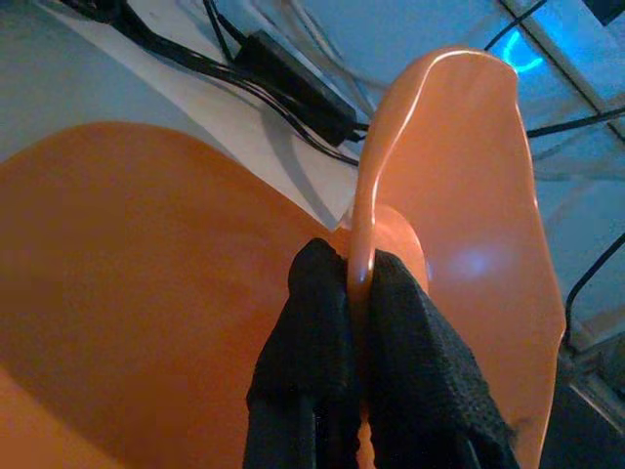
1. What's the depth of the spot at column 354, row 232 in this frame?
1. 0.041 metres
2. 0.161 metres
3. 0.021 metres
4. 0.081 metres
4.
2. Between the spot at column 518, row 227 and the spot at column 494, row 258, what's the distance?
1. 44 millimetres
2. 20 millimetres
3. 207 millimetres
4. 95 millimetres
2.
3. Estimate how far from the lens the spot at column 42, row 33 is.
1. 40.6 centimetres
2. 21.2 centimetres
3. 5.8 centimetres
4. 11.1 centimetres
2.
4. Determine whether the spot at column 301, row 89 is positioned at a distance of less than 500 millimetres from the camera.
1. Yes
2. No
1.
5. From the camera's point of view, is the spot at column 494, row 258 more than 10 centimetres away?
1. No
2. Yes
2.
